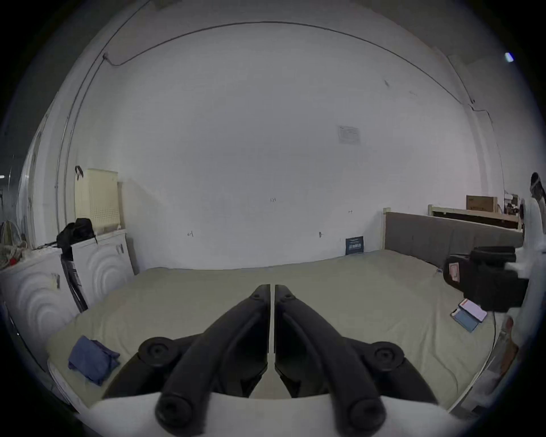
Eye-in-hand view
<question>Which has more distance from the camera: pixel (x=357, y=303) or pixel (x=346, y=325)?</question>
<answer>pixel (x=357, y=303)</answer>
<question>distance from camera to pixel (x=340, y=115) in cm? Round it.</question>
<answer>about 110 centimetres</answer>
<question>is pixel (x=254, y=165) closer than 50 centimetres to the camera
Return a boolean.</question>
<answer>false</answer>
